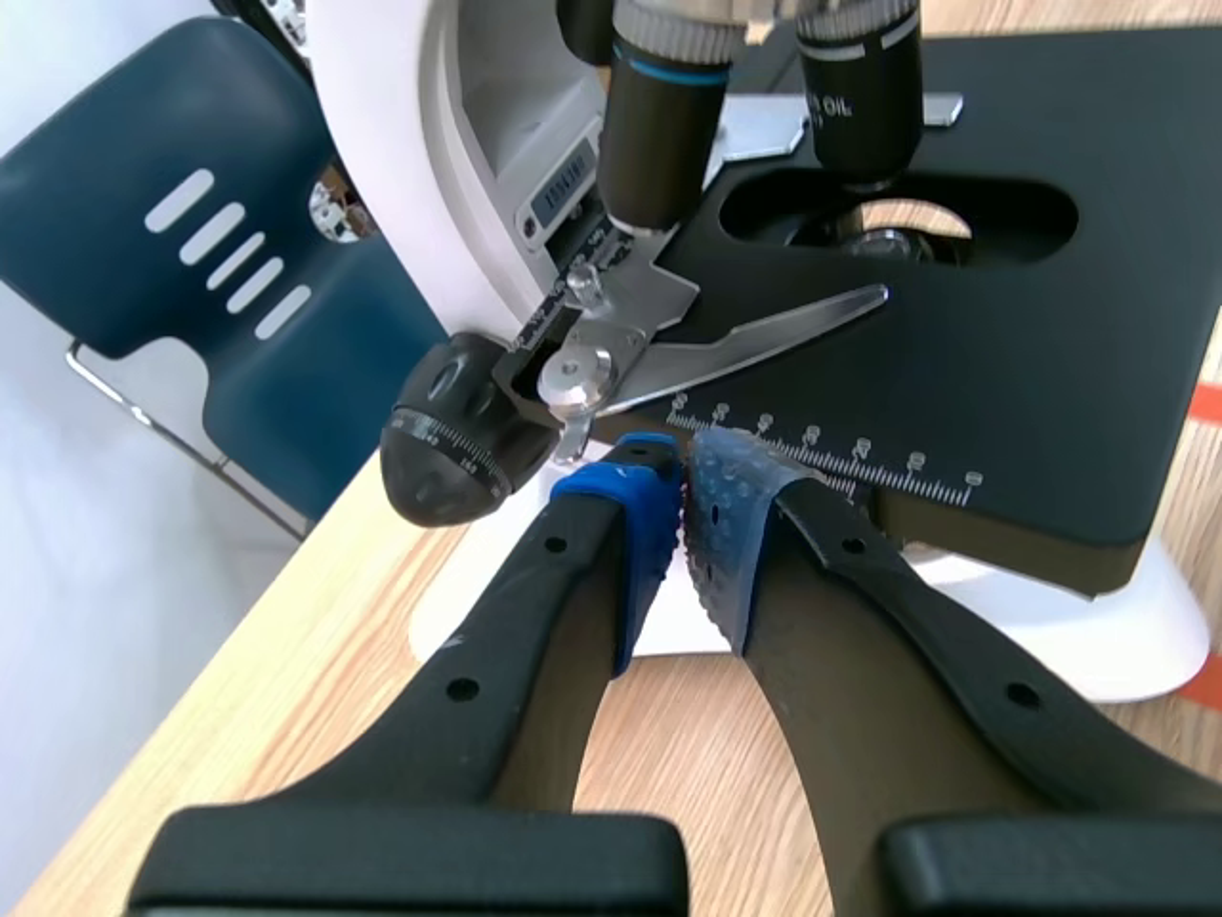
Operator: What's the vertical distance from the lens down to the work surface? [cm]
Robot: approx. 29.6 centimeters
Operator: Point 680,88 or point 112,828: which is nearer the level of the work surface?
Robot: point 112,828
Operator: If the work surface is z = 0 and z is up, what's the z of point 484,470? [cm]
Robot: approx. 12.8 centimeters
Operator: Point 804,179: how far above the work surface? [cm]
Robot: approx. 17.4 centimeters
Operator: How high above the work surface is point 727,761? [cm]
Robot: approx. 0.0 centimeters
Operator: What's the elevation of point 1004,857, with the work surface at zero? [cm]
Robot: approx. 24.2 centimeters
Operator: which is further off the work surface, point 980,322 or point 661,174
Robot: point 661,174
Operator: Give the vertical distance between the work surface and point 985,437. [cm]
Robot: approx. 17.7 centimeters
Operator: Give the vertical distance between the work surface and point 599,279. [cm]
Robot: approx. 18.2 centimeters
